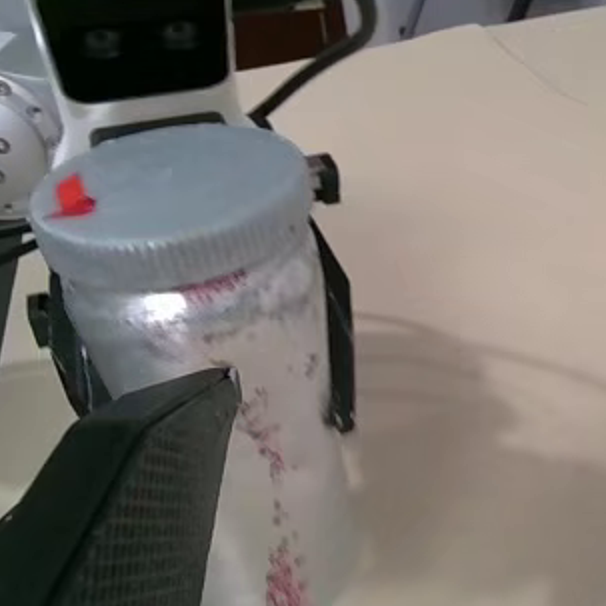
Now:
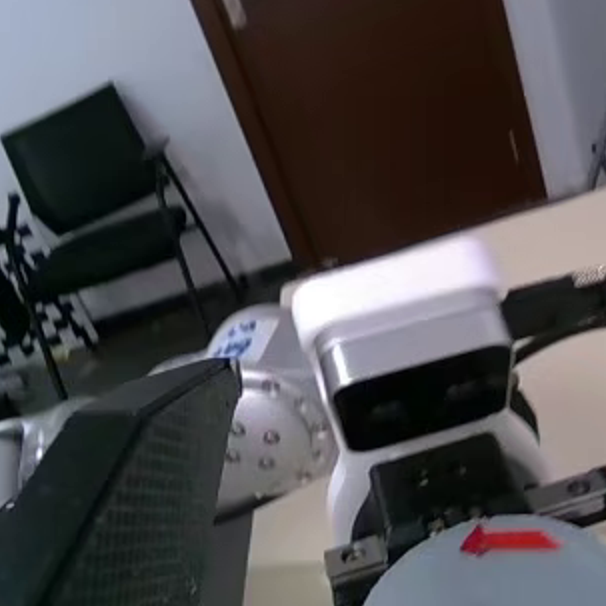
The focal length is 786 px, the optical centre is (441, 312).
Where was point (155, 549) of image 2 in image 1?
on the gripper
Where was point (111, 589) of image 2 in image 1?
on the gripper
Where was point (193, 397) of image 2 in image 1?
on the gripper
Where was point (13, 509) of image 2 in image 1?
on the gripper
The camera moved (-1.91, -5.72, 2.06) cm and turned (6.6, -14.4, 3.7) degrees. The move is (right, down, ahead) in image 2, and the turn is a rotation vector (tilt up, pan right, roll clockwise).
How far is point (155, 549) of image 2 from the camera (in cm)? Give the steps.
In image 1: it moves with the camera, so can't triangulate
Depth ≈ 7.3 cm
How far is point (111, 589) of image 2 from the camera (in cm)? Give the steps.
In image 1: it moves with the camera, so can't triangulate
Depth ≈ 6.4 cm
